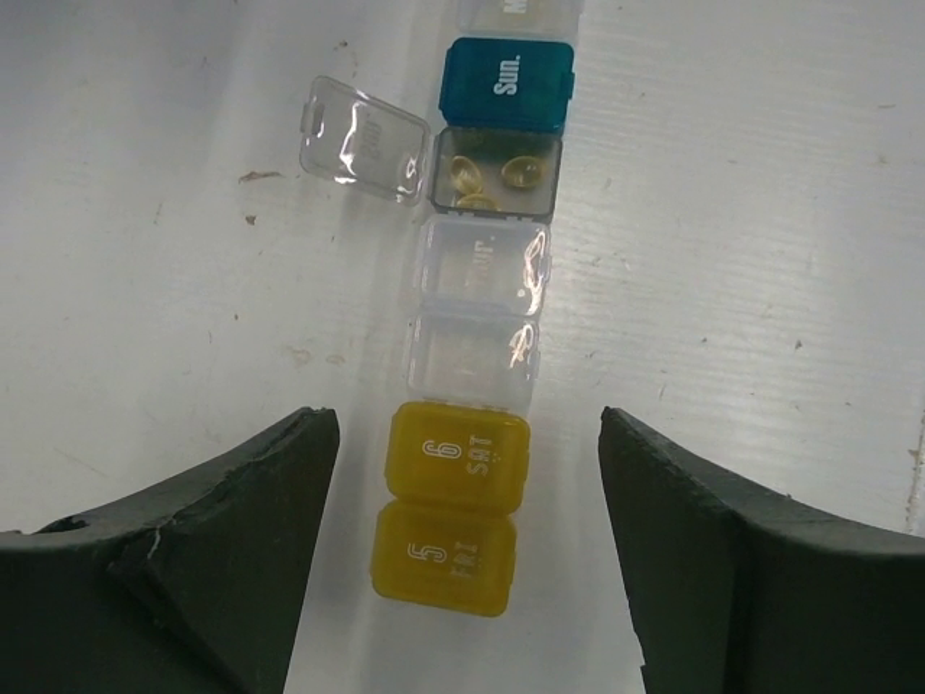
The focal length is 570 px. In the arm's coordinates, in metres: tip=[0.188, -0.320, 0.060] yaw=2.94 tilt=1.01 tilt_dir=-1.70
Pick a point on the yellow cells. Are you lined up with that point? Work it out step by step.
Yellow cells: pixel (453, 492)
Where the gripper would land if lowered straight down: (469, 421)
Error right in the picture ≈ -0.004 m
Error up in the picture ≈ -0.020 m
Picture right, in the arm's axes = (cos(yaw), sin(yaw)) = (cos(2.94), sin(2.94)) = (-0.980, 0.200)
Picture up, in the arm's axes = (-sin(yaw), cos(yaw)) = (-0.200, -0.980)
Move = error right * picture right + error up * picture up = -0.004 * (-0.980, 0.200) + (-0.020) * (-0.200, -0.980) = (0.008, 0.019) m
Goal = tip + move = (0.188, -0.320) + (0.008, 0.019) = (0.196, -0.301) m
Distance to move = sqrt(0.008^2 + 0.019^2) = 0.021 m
Lined up (within 0.02 m)? 0.021 >= 0.02, so no
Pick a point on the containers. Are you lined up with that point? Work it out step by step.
Containers: pixel (477, 288)
Where the gripper would land if lowered straight down: (469, 421)
Error right in the picture ≈ 0.002 m
Error up in the picture ≈ 0.039 m
Picture right, in the arm's axes = (cos(yaw), sin(yaw)) = (cos(2.94), sin(2.94)) = (-0.980, 0.200)
Picture up, in the arm's axes = (-sin(yaw), cos(yaw)) = (-0.200, -0.980)
Move = error right * picture right + error up * picture up = 0.002 * (-0.980, 0.200) + 0.039 * (-0.200, -0.980) = (-0.010, -0.038) m
Goal = tip + move = (0.188, -0.320) + (-0.010, -0.038) = (0.178, -0.358) m
Distance to move = sqrt((-0.010)^2 + (-0.038)^2) = 0.039 m
Lined up (within 0.02 m)? 0.039 >= 0.02, so no
